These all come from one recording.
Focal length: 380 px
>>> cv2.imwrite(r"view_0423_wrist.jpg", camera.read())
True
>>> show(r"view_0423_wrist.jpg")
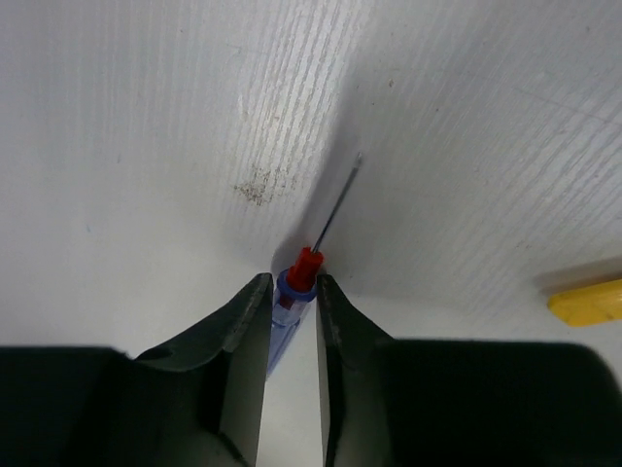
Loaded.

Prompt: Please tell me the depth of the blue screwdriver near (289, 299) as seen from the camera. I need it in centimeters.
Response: 14.4 cm.

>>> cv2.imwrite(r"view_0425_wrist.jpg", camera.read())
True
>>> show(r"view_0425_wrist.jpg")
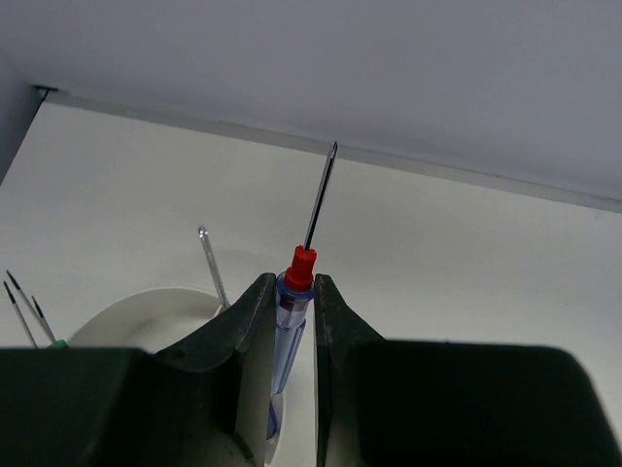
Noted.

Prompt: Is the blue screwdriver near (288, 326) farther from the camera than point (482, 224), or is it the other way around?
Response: Point (482, 224).

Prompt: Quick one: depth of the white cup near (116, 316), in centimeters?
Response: 26.0 cm.

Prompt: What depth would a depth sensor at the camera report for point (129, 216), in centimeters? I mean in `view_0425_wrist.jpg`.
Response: 36.1 cm.

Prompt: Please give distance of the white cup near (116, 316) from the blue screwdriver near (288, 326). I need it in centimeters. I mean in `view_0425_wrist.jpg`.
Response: 15.9 cm.

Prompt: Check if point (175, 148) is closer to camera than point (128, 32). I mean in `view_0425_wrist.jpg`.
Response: No.

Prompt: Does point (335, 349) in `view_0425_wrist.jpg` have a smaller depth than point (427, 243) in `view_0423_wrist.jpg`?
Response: Yes.

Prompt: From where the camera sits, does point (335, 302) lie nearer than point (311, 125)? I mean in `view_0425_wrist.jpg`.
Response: Yes.

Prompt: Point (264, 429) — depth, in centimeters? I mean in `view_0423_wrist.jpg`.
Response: 21.9 cm.

